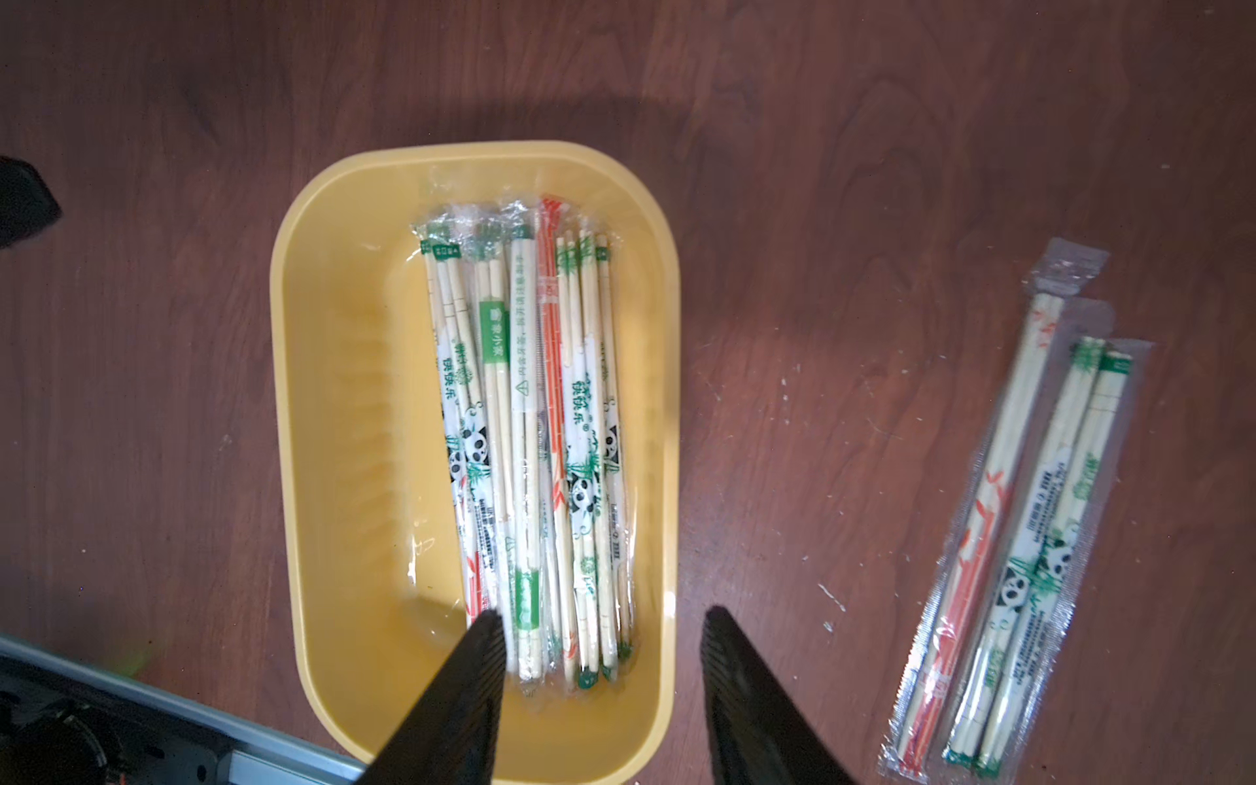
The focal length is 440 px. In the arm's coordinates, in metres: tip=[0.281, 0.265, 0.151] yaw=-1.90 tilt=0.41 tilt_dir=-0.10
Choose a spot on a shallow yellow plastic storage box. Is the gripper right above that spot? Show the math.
Shallow yellow plastic storage box: at (368, 513)
Going straight down, the gripper lands at: (638, 480)
Gap right in the picture ~ -0.136 m
Gap up in the picture ~ -0.018 m
Picture right, in the arm's axes = (cos(yaw), sin(yaw)) = (cos(-1.90), sin(-1.90)) = (-0.323, -0.946)
Picture up, in the arm's axes = (-sin(yaw), cos(yaw)) = (0.946, -0.323)
Move = gap right * picture right + gap up * picture up = -0.136 * (-0.323, -0.946) + (-0.018) * (0.946, -0.323) = (0.027, 0.134) m
Goal = tip + move = (0.281, 0.265) + (0.027, 0.134) = (0.308, 0.399) m
Distance to move = sqrt(0.027**2 + 0.134**2) = 0.137 m
Lined up (within 0.02 m)? 0.137 >= 0.02, so no
